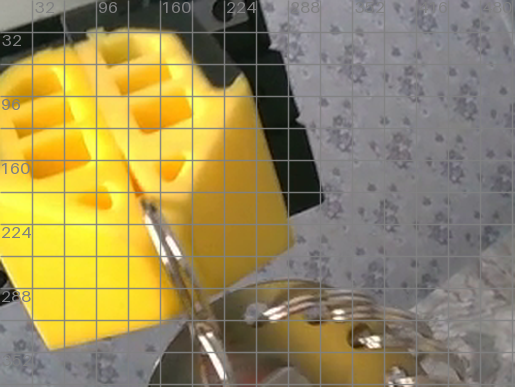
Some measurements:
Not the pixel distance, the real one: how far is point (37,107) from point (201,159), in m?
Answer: Approx. 0.039 m.
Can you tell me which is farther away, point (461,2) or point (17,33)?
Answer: Point (461,2).
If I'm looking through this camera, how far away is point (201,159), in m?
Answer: Approx. 0.105 m.
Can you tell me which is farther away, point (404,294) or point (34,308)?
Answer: Point (404,294).
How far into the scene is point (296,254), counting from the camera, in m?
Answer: Approx. 0.848 m.
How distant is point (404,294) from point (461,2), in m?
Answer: Approx. 0.396 m.
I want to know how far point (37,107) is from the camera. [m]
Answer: Approx. 0.125 m.
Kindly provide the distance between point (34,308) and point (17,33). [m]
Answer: Approx. 0.076 m.
